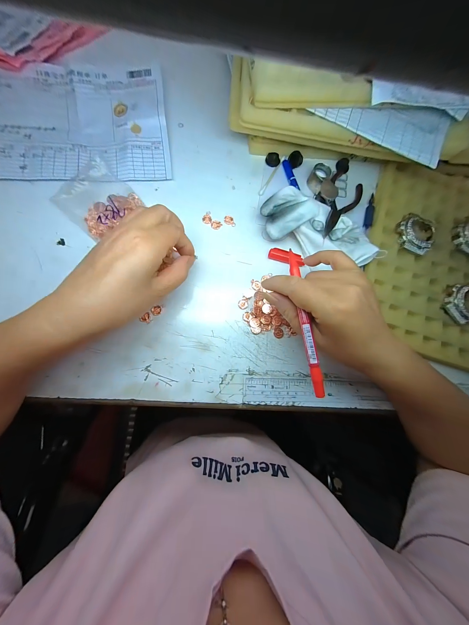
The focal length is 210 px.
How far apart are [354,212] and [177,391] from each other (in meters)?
0.326

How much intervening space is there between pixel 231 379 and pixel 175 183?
245 mm

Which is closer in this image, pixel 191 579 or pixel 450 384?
pixel 191 579

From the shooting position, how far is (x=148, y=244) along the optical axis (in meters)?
0.160

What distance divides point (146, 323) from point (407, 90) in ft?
1.148

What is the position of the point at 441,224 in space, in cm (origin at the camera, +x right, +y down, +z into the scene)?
(27.9, -11.9, 28.5)

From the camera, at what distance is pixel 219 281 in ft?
0.822

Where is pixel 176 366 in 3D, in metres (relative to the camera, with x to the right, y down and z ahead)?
(-0.063, 0.059, 0.231)

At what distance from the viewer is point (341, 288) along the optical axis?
0.173 m

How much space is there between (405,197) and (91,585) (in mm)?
480

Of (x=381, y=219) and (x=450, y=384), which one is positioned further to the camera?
(x=381, y=219)

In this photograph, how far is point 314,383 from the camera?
178mm

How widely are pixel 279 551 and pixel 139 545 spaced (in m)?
0.108

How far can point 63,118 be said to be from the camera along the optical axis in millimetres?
255

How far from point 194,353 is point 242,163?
0.837 feet

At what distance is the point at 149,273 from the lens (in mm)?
166

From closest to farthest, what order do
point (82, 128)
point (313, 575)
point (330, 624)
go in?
point (330, 624), point (313, 575), point (82, 128)

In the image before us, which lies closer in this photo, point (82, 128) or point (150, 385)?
point (150, 385)

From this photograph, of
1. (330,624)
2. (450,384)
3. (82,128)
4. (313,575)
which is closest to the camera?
(330,624)

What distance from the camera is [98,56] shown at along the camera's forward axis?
26.3 cm

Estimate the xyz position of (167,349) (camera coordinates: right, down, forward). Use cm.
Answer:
(-7.3, 4.0, 23.3)

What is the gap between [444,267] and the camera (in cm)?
27.6

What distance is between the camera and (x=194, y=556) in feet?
0.540
